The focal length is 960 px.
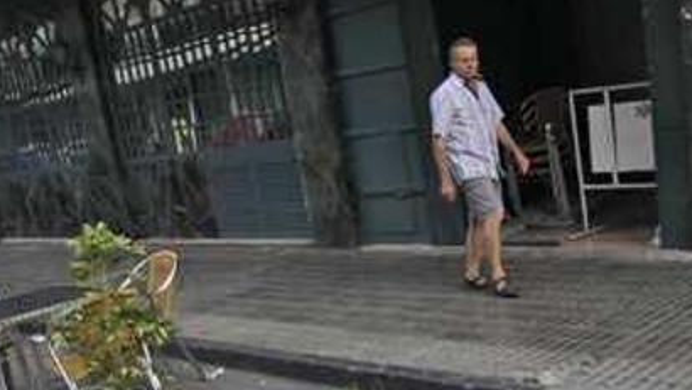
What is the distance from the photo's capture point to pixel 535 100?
928 centimetres

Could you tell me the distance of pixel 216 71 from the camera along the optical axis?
423 inches

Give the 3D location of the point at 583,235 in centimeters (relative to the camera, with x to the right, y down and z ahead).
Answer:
(202, 35, 840)

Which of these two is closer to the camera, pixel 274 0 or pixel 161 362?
pixel 161 362

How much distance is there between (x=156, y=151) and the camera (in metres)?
11.9

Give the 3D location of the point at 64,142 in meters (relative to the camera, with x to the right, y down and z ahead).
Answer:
(-4.01, -0.75, 13.56)

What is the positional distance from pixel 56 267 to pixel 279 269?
4.07 metres

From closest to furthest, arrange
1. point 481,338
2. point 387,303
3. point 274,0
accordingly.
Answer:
point 481,338, point 387,303, point 274,0

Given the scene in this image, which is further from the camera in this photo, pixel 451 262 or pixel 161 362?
pixel 451 262

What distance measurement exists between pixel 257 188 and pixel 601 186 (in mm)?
3957

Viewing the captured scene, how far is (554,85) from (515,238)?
3.12 metres

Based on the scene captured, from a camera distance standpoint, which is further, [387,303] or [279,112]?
[279,112]

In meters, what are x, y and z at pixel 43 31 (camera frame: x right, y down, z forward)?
(-4.17, -2.25, 13.10)

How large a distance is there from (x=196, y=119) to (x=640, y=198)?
4.97m

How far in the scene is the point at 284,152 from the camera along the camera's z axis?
33.6 feet

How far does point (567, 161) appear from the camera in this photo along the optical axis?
10218 mm

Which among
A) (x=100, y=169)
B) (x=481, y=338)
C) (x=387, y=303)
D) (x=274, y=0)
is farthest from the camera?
(x=100, y=169)

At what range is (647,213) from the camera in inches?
352

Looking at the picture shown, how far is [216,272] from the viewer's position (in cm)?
972

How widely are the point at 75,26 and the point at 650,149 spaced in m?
7.52

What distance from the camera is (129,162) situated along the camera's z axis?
40.6 ft

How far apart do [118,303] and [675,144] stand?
14.7 ft

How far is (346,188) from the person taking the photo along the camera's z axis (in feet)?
31.2
